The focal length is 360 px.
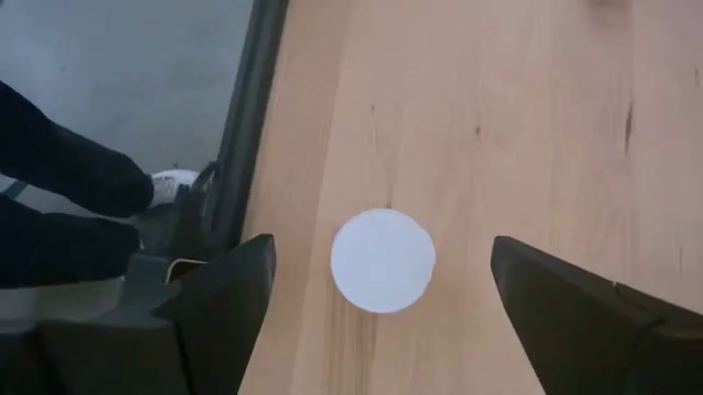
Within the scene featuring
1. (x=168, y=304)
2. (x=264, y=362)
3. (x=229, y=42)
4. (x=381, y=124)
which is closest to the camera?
(x=168, y=304)

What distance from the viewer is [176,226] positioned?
0.203 meters

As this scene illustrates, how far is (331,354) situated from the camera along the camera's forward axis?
0.688ft

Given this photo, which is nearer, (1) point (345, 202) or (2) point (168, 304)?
(2) point (168, 304)

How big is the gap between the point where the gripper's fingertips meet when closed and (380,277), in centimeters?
4.8

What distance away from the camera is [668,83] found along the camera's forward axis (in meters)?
0.216

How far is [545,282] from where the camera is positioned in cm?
8.1

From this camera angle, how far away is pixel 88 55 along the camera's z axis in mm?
1082

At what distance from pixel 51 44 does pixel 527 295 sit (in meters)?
1.515

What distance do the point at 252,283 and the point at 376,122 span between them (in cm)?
17.3

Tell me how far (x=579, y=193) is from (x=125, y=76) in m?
1.205

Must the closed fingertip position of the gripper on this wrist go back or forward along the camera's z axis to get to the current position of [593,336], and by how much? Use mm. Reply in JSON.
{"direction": "back", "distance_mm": 41}

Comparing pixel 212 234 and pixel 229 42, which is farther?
pixel 229 42

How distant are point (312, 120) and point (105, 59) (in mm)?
1147

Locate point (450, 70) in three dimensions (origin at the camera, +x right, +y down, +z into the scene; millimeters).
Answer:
(67, -84, 239)

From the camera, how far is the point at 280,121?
0.825ft

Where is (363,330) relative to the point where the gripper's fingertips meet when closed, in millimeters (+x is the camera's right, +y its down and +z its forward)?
(-3, 62, 101)

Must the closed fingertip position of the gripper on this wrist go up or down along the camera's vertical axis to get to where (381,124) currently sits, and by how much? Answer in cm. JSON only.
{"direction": "up", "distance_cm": 6.6}

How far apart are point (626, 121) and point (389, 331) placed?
19.2 centimetres

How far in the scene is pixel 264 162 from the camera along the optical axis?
0.246 meters

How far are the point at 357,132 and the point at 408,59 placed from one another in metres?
0.063

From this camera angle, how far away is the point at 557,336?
0.256 ft

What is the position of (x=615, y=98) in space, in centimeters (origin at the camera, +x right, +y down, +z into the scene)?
(16.4, -6.0, 21.9)

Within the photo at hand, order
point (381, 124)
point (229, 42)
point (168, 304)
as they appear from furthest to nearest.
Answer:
point (229, 42)
point (381, 124)
point (168, 304)

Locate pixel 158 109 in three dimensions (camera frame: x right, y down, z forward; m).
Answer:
(-0.536, -0.241, 0.987)

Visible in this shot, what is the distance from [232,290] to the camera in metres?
0.078

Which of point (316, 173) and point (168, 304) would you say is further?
point (316, 173)
